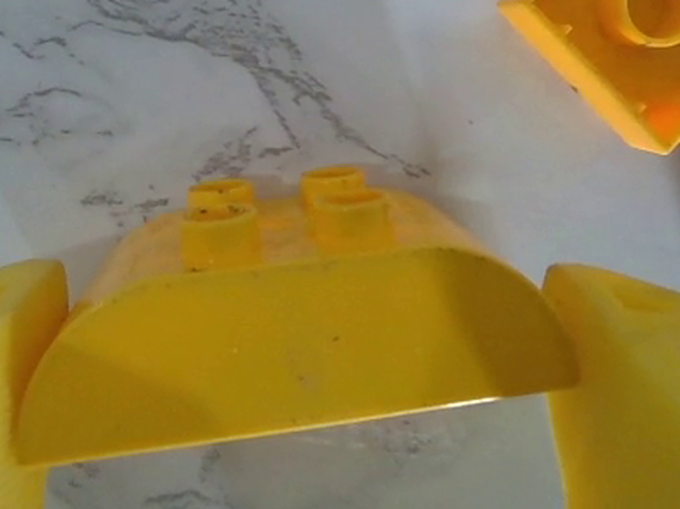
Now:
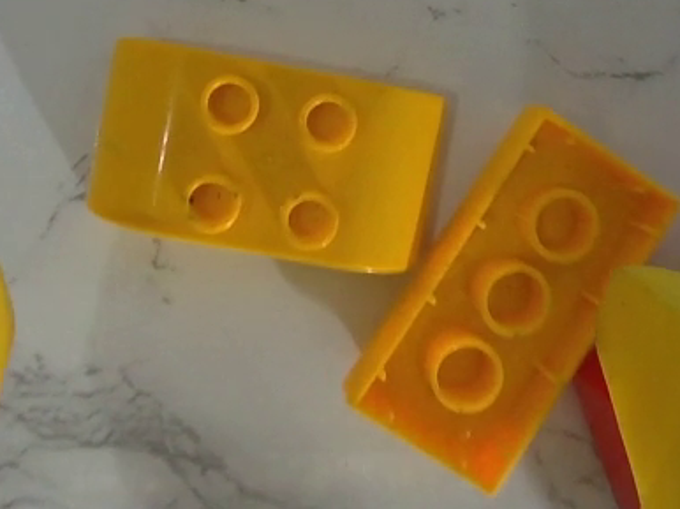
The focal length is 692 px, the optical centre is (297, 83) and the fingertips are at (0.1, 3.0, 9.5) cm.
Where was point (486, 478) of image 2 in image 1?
[662, 132]
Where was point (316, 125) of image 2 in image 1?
out of view
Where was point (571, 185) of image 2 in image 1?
out of view
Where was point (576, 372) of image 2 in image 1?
out of view
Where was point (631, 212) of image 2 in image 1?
out of view
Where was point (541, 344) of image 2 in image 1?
out of view
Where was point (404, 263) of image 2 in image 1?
out of view
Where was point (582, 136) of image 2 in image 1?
out of view
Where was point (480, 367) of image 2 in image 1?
[670, 3]
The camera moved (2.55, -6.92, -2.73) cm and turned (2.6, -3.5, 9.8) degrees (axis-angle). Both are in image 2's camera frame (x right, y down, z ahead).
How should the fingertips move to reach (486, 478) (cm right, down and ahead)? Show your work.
Same point in image 1: (662, 132)
Lens distortion: small
Without the rotation = (662, 132) rotated by (-2.6, 3.5, -9.8) degrees = (725, 97)
Parallax in y = 97 - 478 = -381 px
Pixels from centre = 97 - 83 = 14 px
Depth = (focal length * move down - pixels from centre * move ahead) / parallax = (692 * (-6.92) - 14 * (-2.73)) / (-381) = (-4788.64 - (-38.22)) / (-381) = -4750.42 / (-381) = 12.5 cm
Right of the camera = (x - centre x) * depth / focal length = (486 - 297) * 12.5 / 692 = 3.4 cm
Down from the camera = (y - centre y) * depth / focal length = (478 - 83) * 12.5 / 692 = 7.1 cm
From the fingertips = (right, down, depth) - fingertips = (3.4, 7.1, 12.5) - (0.1, 3.0, 9.5) = (3.3, 4.1, 3.0) cm
Between the fingers? no
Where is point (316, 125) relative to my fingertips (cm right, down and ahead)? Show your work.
Same point in image 1: out of view, so can't triangulate
Estimated depth: about 11.4 cm
Right of the camera = (x - centre x) * depth / focal length = (316 - 297) * 11.4 / 692 = 0.3 cm
Down from the camera = (y - centre y) * depth / focal length = (125 - 83) * 11.4 / 692 = 0.7 cm
From the fingertips = (right, down, depth) - fingertips = (0.3, 0.7, 11.4) - (0.1, 3.0, 9.5) = (0.2, -2.3, 1.9) cm
Between the fingers? no
